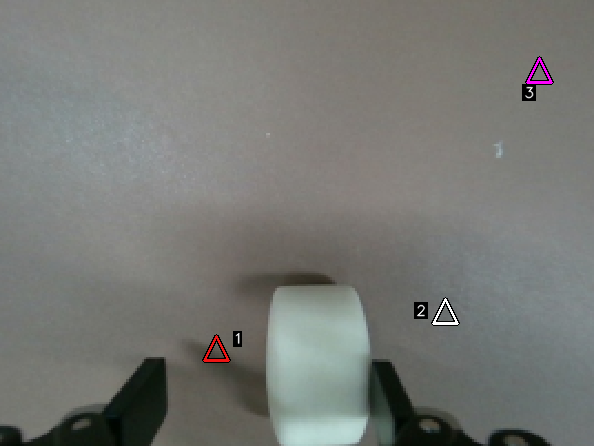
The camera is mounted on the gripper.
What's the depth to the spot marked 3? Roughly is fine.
18 cm
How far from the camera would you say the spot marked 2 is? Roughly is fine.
18 cm
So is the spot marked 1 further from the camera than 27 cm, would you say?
no
